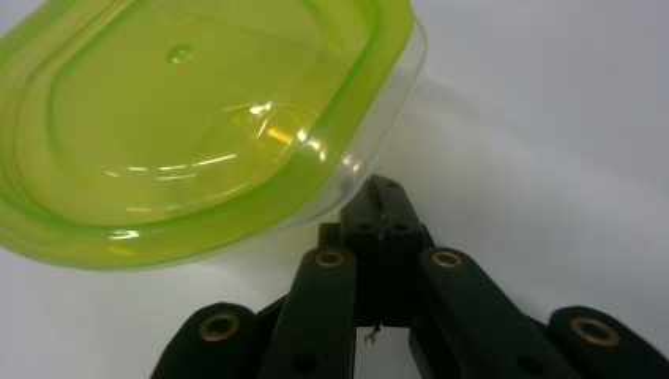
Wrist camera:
far object the point at (387, 26) vs the point at (120, 209) = the point at (387, 26)
far object the point at (381, 149) vs the point at (437, 93) = the point at (437, 93)
far object the point at (491, 112) vs the point at (598, 264) = the point at (491, 112)
the point at (272, 256) to the point at (491, 112) dist = 3.9 inches
the point at (272, 256) camera depth = 4.4 inches
measured distance the point at (120, 209) to the point at (437, 93) = 5.4 inches
